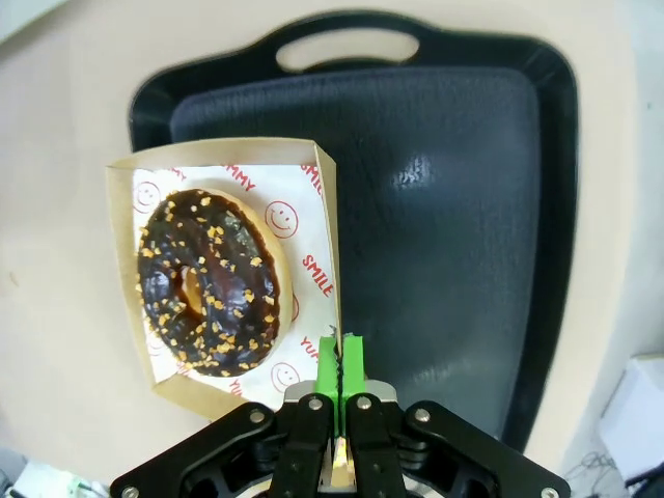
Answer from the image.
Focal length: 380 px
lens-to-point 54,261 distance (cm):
28
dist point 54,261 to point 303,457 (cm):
32
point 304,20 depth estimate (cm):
18
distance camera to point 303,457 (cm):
8
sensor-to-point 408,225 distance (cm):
25
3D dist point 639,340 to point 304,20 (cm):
185
